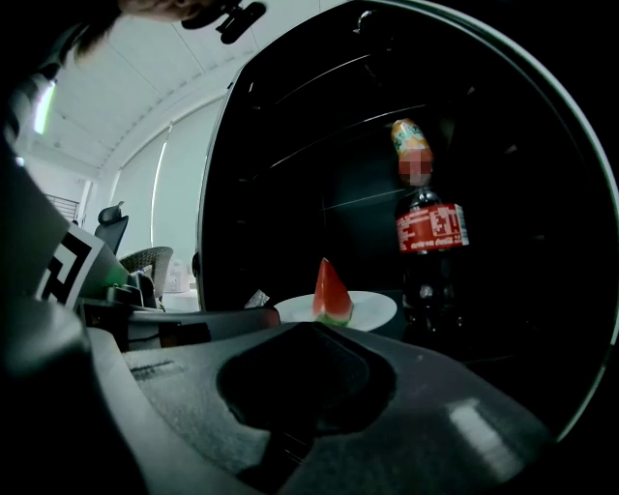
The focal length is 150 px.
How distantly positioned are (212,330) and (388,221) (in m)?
0.347

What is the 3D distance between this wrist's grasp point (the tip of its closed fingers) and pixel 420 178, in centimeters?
28.6

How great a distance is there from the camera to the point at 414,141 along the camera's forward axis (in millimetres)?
188

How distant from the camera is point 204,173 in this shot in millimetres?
170

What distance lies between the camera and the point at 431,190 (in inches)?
3.68

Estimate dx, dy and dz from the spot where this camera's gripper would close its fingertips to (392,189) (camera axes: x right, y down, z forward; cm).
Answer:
(20.0, -19.6, 19.9)

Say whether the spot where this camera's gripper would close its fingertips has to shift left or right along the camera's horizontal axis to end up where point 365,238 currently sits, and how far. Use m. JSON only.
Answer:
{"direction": "right", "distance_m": 0.135}

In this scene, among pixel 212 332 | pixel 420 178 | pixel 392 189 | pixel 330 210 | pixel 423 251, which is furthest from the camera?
pixel 330 210

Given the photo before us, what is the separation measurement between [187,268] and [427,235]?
4.670 feet

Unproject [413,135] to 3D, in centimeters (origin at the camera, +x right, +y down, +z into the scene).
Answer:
(18.2, -20.2, 18.7)

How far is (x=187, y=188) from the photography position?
3.388ft

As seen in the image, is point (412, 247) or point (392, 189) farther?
point (392, 189)

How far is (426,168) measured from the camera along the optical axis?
19.1cm

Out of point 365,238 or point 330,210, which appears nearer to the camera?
point 365,238

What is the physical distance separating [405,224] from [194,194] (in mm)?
1469

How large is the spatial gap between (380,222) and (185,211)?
146.8 cm

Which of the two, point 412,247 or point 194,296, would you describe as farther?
point 194,296

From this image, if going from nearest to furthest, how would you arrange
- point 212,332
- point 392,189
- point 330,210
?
1. point 212,332
2. point 392,189
3. point 330,210

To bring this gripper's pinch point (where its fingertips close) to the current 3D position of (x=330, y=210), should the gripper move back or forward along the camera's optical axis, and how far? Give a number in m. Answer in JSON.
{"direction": "forward", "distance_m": 0.280}

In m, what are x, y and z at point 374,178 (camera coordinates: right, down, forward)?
(0.162, -0.180, 0.330)

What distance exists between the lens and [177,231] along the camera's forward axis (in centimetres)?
103.6

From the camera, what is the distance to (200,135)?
1045mm

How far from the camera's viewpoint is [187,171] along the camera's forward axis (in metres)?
1.043

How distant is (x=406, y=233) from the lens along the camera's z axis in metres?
0.103

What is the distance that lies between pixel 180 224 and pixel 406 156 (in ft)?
5.109

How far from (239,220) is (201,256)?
7.2 cm

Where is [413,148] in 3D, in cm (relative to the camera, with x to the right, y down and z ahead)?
(17.8, -17.5, 19.1)
